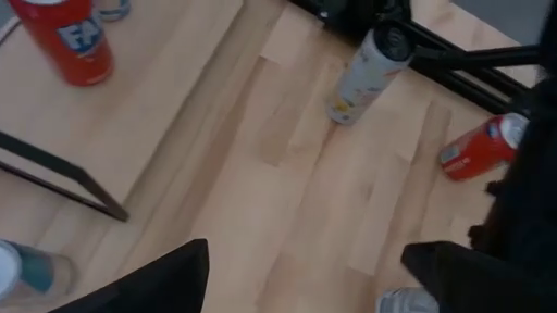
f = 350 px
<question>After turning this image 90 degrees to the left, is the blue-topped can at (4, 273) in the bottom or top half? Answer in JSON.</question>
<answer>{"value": "bottom"}</answer>
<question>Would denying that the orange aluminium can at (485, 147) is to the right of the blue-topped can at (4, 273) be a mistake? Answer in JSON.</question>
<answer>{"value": "yes"}</answer>
